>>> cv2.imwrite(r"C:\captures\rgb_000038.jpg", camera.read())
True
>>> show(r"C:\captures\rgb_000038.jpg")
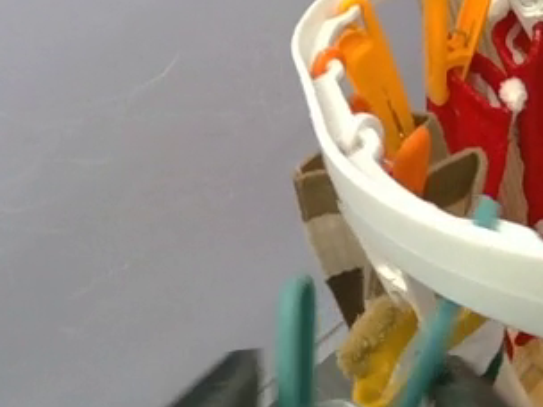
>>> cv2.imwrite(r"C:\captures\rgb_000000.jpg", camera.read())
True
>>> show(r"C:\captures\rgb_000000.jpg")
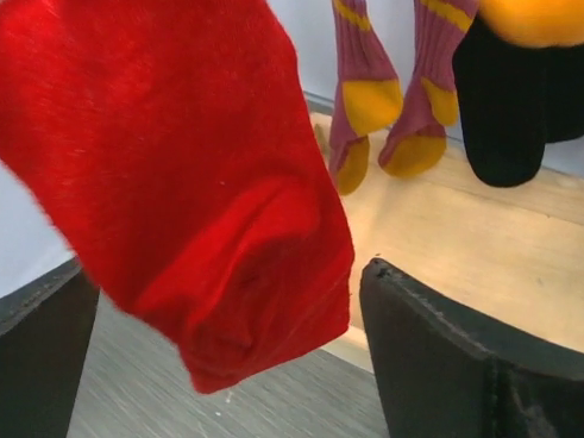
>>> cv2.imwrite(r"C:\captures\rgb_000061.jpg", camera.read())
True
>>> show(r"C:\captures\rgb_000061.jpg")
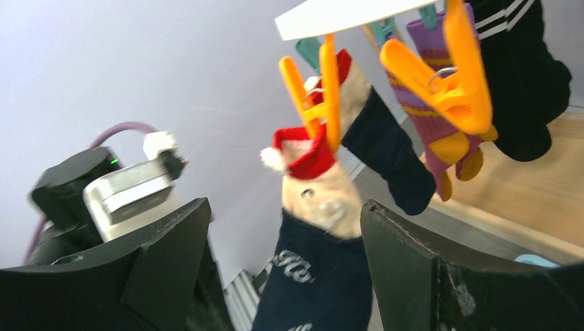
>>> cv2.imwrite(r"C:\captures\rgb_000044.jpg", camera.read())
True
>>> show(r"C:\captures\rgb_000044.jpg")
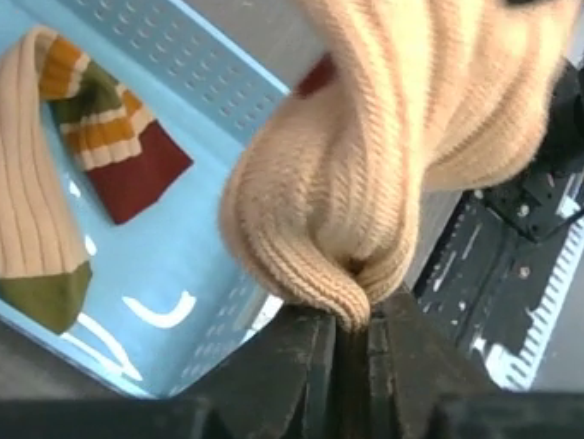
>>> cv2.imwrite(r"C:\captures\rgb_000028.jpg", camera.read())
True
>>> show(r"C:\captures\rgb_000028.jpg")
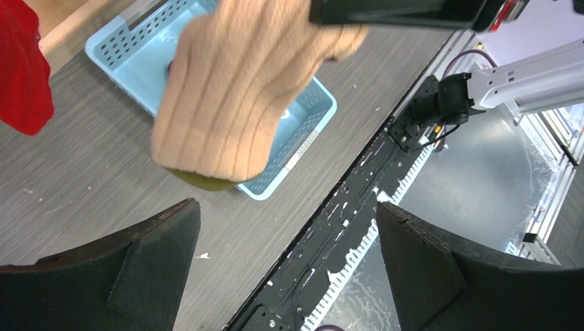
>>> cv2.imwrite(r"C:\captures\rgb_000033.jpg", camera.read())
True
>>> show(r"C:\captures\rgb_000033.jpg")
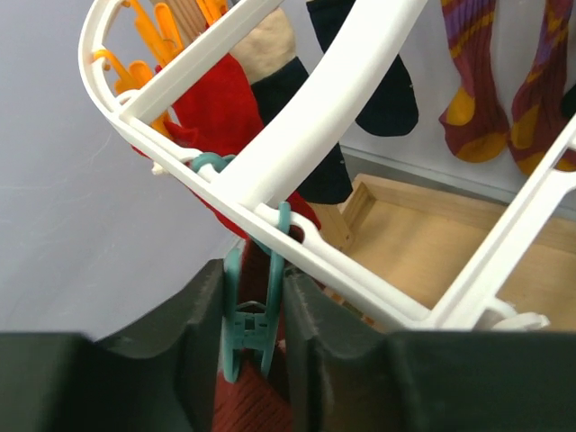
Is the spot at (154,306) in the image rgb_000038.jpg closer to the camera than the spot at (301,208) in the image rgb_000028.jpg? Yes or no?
no

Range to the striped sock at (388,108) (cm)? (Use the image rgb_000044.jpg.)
11.3

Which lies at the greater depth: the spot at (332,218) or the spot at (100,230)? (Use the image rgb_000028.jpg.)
spot at (332,218)

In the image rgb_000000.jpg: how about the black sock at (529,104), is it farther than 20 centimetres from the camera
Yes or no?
yes

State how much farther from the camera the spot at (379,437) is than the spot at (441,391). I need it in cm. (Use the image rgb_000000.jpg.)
34.5

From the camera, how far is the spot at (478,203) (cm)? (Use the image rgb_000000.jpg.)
55.5

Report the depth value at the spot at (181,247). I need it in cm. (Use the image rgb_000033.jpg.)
74.0

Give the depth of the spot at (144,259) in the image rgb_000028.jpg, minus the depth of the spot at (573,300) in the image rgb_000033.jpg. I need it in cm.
-39.5

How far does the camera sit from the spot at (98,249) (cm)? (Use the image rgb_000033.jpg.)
62.2

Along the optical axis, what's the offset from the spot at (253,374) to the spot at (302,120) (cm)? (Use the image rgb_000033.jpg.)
2.8

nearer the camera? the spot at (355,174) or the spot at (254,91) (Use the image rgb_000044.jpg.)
spot at (355,174)

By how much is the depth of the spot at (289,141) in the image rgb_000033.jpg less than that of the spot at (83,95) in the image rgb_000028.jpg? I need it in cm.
26.2

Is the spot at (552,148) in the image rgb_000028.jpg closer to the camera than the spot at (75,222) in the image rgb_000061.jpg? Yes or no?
no

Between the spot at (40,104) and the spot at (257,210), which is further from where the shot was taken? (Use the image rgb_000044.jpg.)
spot at (40,104)

